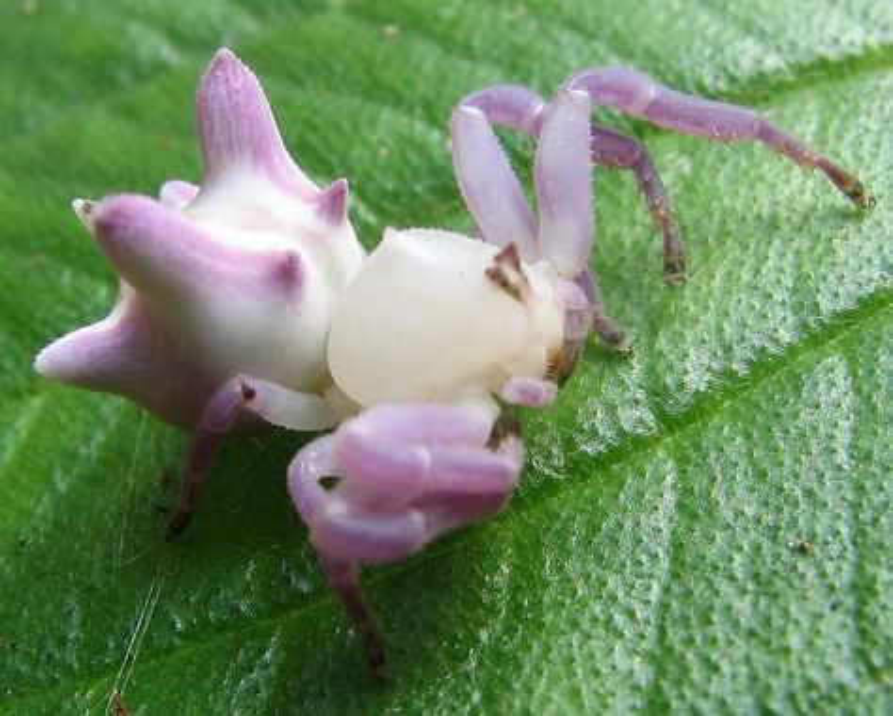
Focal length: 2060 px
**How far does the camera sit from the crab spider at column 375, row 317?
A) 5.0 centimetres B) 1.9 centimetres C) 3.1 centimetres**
C

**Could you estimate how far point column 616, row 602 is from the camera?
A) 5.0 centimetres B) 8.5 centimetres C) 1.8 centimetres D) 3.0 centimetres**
D

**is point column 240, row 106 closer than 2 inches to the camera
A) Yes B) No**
A

